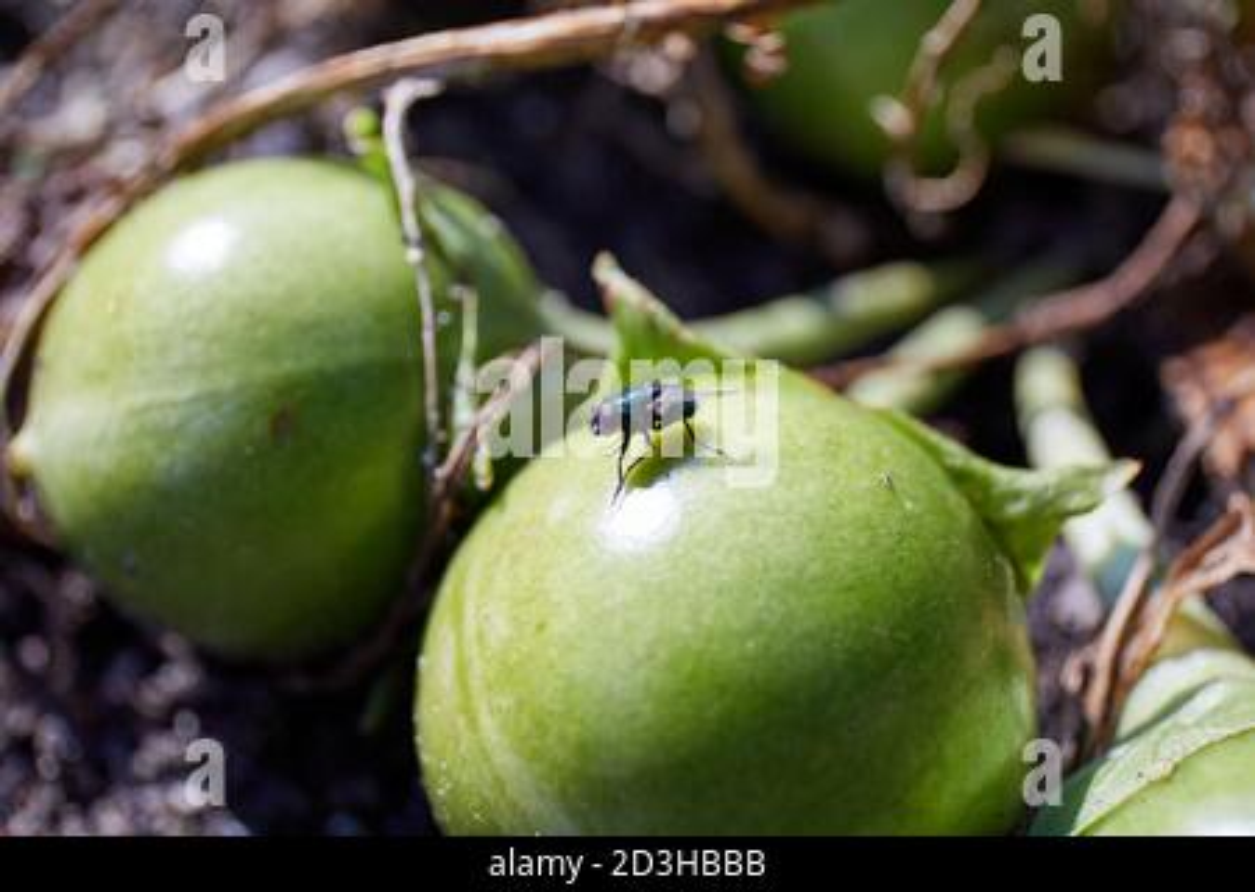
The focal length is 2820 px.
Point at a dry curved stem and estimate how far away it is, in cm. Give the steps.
Pixel: (1055, 305)
Edges: (829, 386), (1200, 224)
Size in pixels = sqrt((1200 - 829)^2 + (386 - 224)^2) = 405 px
Actual size ≈ 3.2 cm
Distance from the camera = focal length * actual size / size in pixels = 2820 * 3.2 / 405 = 22.3 cm
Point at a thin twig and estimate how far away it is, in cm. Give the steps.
Pixel: (414, 246)
Edges: (400, 82), (430, 480)
Size in pixels = sqrt((430 - 400)^2 + (480 - 82)^2) = 399 px
Actual size ≈ 2.7 cm
Distance from the camera = focal length * actual size / size in pixels = 2820 * 2.7 / 399 = 19.1 cm
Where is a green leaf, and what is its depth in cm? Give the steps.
Pixel: (1019, 494)
Edges: (879, 413), (1086, 511)
Size in pixels = sqrt((1086 - 879)^2 + (511 - 413)^2) = 229 px
Actual size ≈ 1.4 cm
Distance from the camera = focal length * actual size / size in pixels = 2820 * 1.4 / 229 = 17.2 cm
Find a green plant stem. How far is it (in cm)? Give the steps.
Pixel: (799, 313)
Edges: (553, 330), (971, 280)
Size in pixels = sqrt((971 - 553)^2 + (330 - 280)^2) = 421 px
Actual size ≈ 3.3 cm
Distance from the camera = focal length * actual size / size in pixels = 2820 * 3.3 / 421 = 22.1 cm
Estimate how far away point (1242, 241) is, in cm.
21.8
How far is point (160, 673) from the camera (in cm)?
20.7
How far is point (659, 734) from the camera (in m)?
0.16
